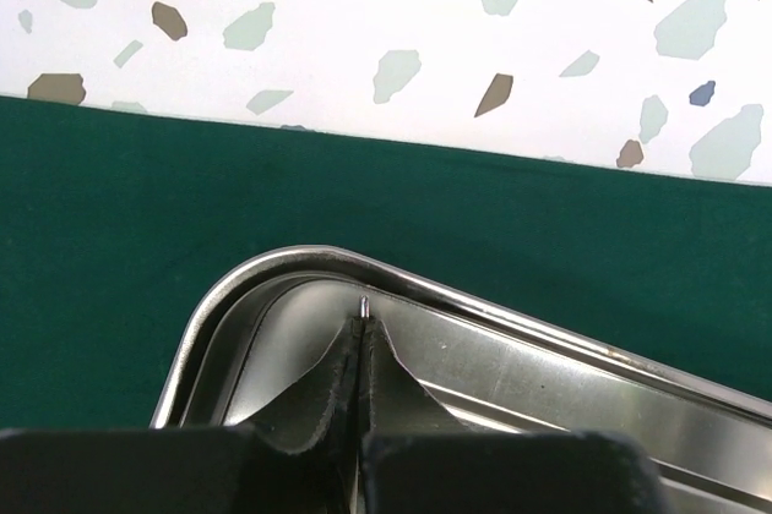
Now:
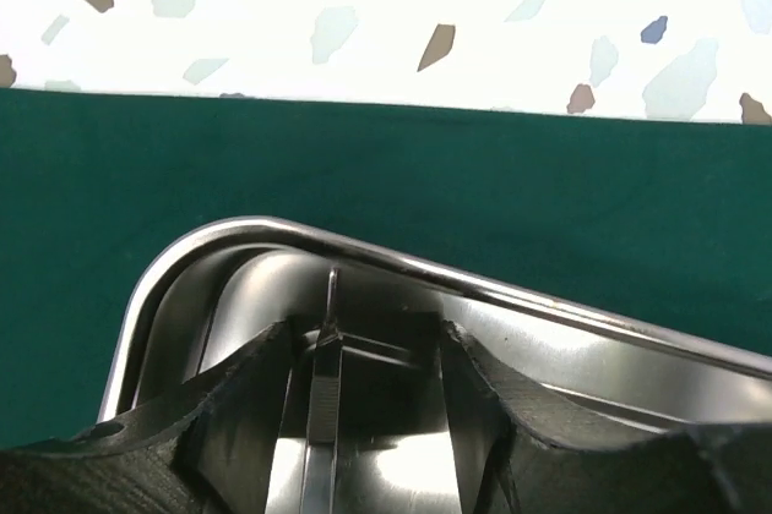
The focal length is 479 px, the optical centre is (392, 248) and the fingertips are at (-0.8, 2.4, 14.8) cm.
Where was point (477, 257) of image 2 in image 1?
[523, 300]
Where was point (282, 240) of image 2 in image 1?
[343, 270]
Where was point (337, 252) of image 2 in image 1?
[392, 288]
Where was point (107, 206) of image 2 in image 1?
[160, 227]
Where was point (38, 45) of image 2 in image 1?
[110, 67]
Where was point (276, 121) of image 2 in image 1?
[334, 155]
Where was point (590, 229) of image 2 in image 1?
[635, 281]
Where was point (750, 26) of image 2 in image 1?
out of view
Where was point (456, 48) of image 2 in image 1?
[513, 98]
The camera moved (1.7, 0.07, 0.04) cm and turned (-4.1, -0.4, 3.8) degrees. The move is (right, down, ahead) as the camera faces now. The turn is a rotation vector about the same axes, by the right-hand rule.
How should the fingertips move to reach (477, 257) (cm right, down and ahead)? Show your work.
Match in image 1: (523, 300)
Lens distortion: small
With the camera's turn undone = (523, 300) rotated by (4.1, 0.4, -3.8) degrees = (528, 257)
Shift in x = 528 - 477 = 51 px
Pixels from centre = 528 - 392 = 136 px
Depth = (focal length * move right - pixels from centre * move ahead) / shift = (479 * 1.7 - 136 * 0.04) / 51 = (814.3 - 5.44) / 51 = 808.86 / 51 = 15.9 cm
Right of the camera = (x - centre x) * depth / focal length = (477 - 392) * 15.9 / 479 = 2.8 cm
Down from the camera = (y - centre y) * depth / focal length = (257 - 248) * 15.9 / 479 = 0.3 cm
Offset = (right, down, depth) - fingertips = (2.8, 0.3, 15.9) - (-0.8, 2.4, 14.8) = (3.6, -2.1, 1.1) cm
Between the fingers? no
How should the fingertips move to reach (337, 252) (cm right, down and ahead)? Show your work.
Match in image 1: (392, 288)
Lens distortion: small
With the camera's turn undone = (392, 288) rotated by (4.1, 0.4, -3.8) degrees = (397, 253)
Shift in x = 397 - 337 = 60 px
Pixels from centre = 397 - 392 = 5 px
Depth = (focal length * move right - pixels from centre * move ahead) / shift = (479 * 1.7 - 5 * 0.04) / 60 = (814.3 - 0.2) / 60 = 814.1 / 60 = 13.6 cm
Right of the camera = (x - centre x) * depth / focal length = (337 - 392) * 13.6 / 479 = -1.6 cm
Down from the camera = (y - centre y) * depth / focal length = (252 - 248) * 13.6 / 479 = 0.1 cm
Offset = (right, down, depth) - fingertips = (-1.6, 0.1, 13.6) - (-0.8, 2.4, 14.8) = (-0.8, -2.3, -1.2) cm
Between the fingers? no
